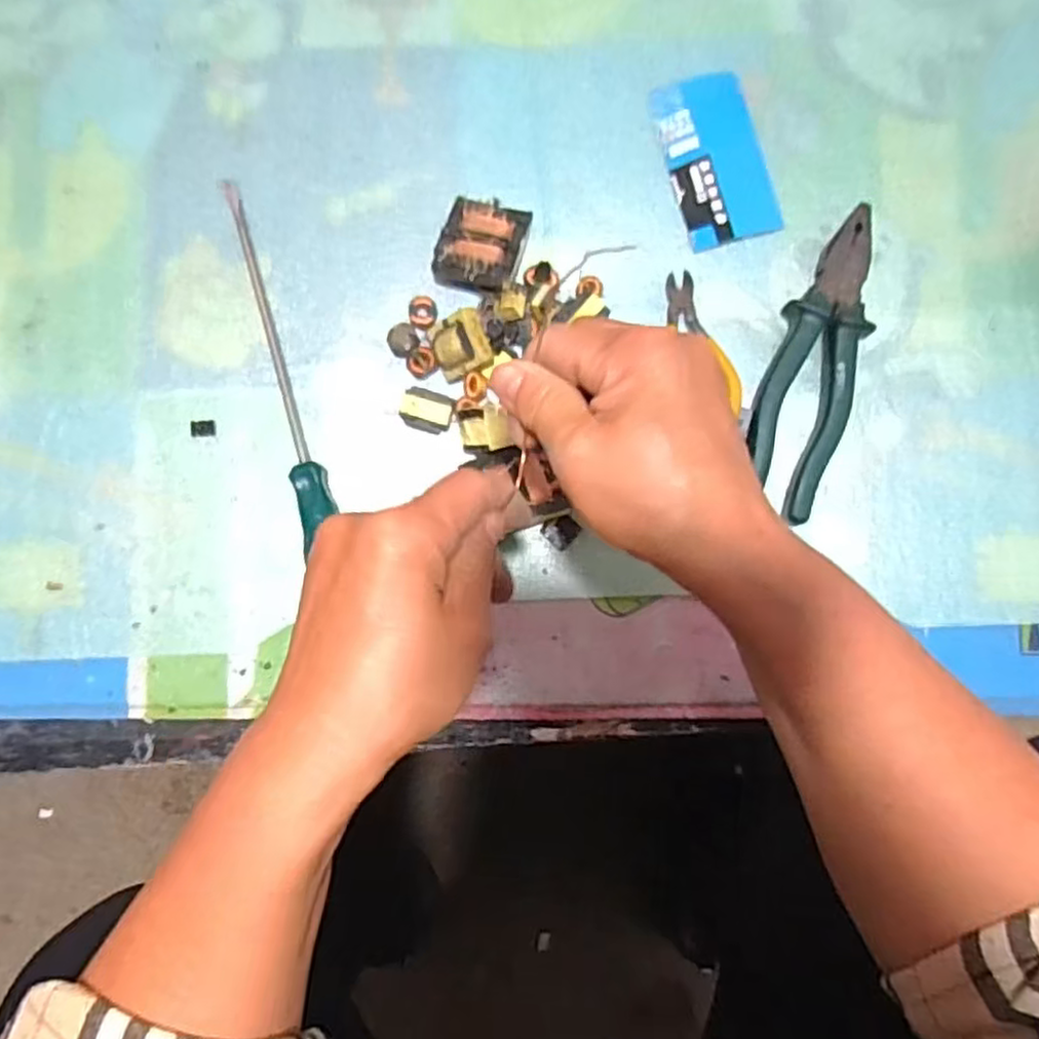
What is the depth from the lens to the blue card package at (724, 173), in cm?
46.6
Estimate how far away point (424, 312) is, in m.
0.46
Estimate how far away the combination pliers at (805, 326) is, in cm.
44.9
